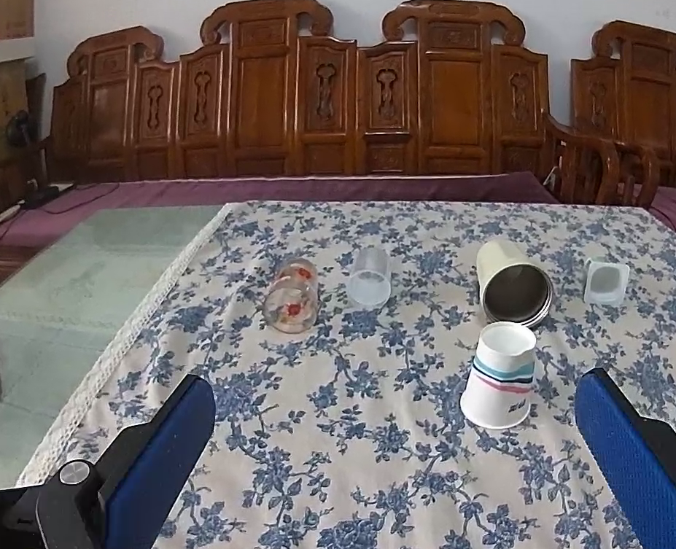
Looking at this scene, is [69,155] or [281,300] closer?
[281,300]

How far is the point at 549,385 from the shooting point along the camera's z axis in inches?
17.30

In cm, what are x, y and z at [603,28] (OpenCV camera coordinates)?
(99.5, -94.5, 130.6)

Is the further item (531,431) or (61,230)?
(61,230)

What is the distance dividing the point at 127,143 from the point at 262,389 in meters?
1.611

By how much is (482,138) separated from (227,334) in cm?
128.2

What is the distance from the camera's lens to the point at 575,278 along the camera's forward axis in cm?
63.3

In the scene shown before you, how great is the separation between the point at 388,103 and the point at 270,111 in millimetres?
439

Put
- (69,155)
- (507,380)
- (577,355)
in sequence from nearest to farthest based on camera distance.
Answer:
(507,380)
(577,355)
(69,155)

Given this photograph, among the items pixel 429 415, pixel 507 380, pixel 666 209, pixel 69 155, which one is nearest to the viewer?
pixel 507 380

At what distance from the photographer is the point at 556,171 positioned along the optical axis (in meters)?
1.330

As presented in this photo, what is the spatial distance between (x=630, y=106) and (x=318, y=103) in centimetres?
121.4

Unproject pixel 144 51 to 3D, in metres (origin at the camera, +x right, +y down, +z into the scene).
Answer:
(-0.844, -0.911, 1.595)

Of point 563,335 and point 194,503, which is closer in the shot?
point 194,503

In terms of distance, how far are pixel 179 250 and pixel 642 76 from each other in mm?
1724

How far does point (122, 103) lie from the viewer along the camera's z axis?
1656 millimetres

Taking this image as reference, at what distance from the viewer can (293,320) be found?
0.557m

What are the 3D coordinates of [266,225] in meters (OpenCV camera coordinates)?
(-0.142, -0.095, 0.876)

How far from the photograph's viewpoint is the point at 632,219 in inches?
33.13

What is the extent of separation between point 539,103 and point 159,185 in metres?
1.465

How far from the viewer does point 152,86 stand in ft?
5.325

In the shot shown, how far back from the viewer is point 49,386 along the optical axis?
1.540ft

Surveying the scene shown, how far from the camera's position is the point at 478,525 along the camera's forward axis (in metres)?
0.305
